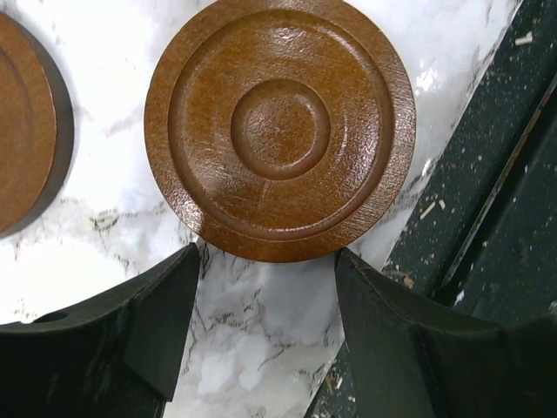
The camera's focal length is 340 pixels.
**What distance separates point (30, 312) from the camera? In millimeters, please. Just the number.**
160

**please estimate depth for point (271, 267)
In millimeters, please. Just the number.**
155

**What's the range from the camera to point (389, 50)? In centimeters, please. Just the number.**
13.2

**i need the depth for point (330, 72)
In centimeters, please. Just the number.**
13.6

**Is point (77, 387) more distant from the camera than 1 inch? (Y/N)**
Y.

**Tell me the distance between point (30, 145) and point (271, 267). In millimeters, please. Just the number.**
115

